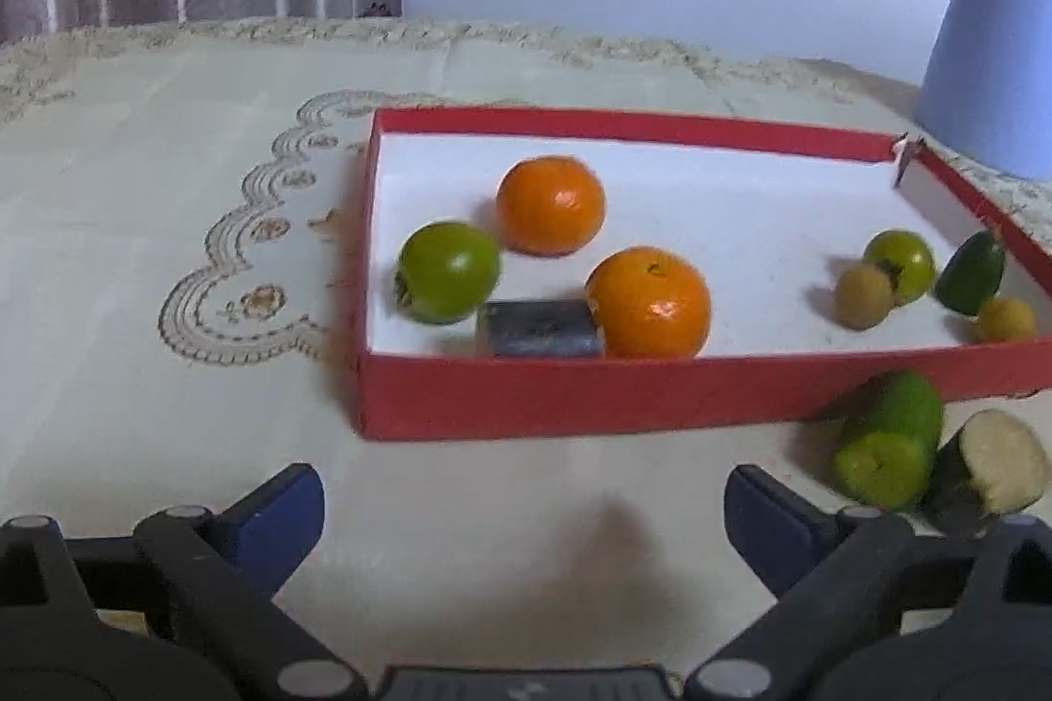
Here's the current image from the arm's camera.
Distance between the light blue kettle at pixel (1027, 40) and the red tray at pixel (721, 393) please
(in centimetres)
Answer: approx. 48.1 centimetres
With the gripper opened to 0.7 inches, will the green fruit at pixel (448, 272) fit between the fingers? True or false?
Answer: false
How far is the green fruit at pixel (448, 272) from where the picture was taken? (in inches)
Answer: approx. 9.4 inches
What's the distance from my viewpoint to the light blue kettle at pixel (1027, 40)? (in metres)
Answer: approx. 0.443 metres
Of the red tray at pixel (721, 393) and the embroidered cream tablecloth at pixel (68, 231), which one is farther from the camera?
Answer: the embroidered cream tablecloth
